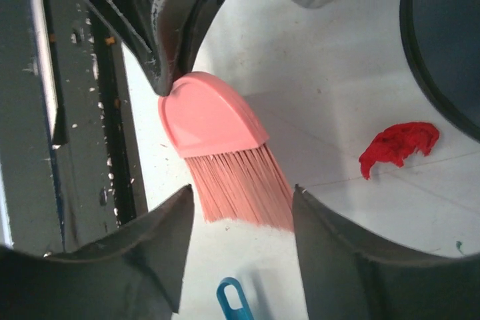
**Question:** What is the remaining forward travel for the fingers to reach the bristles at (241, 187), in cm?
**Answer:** Around 2.2 centimeters forward.

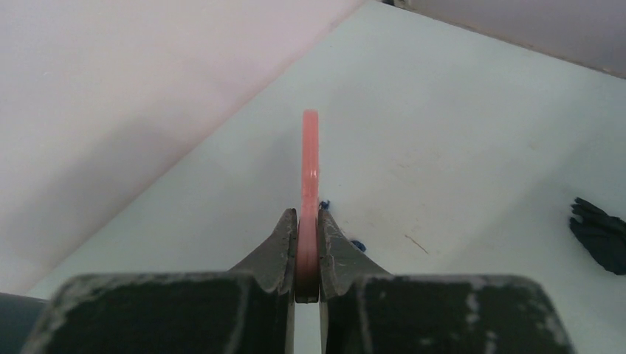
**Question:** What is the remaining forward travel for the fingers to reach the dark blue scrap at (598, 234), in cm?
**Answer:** Around 2.9 centimeters forward.

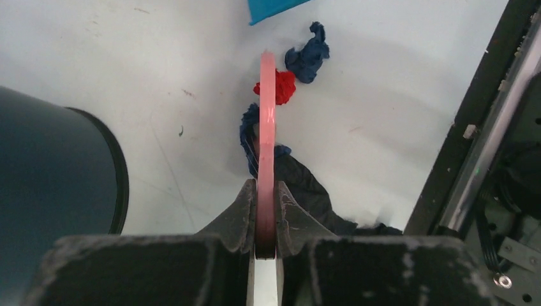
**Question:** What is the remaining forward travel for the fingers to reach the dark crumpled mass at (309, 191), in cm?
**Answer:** Around 6.1 centimeters forward.

